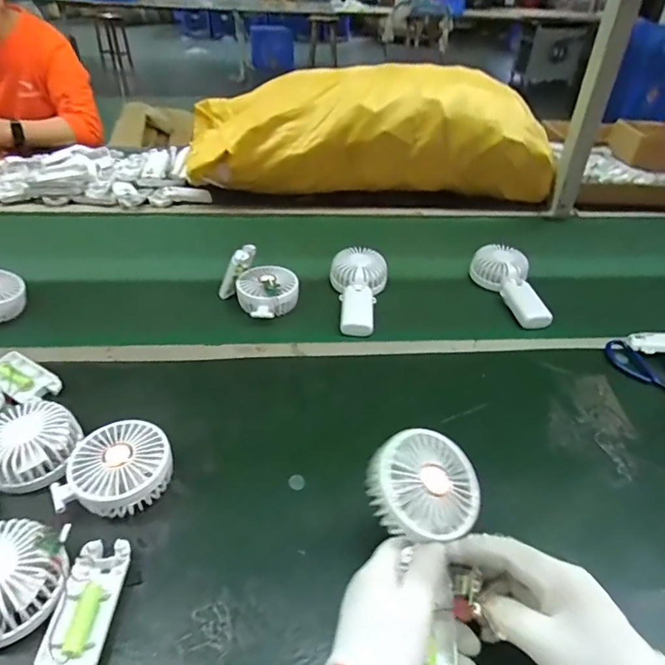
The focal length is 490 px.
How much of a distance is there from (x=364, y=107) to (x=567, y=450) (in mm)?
675

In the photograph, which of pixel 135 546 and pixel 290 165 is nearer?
pixel 135 546

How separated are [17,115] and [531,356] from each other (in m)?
1.33

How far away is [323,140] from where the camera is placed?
3.002 ft

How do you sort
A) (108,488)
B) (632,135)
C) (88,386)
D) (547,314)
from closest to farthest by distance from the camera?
(108,488) < (88,386) < (547,314) < (632,135)

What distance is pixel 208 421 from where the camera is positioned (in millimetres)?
530

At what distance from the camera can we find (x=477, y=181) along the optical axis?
982 mm

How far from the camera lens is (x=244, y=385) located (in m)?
0.57

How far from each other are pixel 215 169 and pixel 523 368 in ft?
2.18

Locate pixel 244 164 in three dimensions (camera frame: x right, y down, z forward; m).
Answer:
(-0.166, -0.316, 0.914)

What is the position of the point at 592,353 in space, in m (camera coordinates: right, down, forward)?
(0.342, 0.027, 0.638)

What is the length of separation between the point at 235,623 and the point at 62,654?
0.410 ft

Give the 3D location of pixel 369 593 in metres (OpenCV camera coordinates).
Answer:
(0.027, 0.190, 0.352)

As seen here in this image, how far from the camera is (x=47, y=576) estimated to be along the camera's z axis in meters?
0.38

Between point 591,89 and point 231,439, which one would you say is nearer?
point 231,439

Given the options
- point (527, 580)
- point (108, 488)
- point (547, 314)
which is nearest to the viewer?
point (527, 580)

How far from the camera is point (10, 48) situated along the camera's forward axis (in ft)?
3.75

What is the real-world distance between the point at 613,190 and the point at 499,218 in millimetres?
244

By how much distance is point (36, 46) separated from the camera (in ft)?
3.80

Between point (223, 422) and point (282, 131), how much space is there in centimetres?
61.1

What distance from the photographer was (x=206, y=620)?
386 millimetres

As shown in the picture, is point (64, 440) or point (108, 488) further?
point (64, 440)

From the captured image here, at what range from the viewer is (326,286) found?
0.76 m
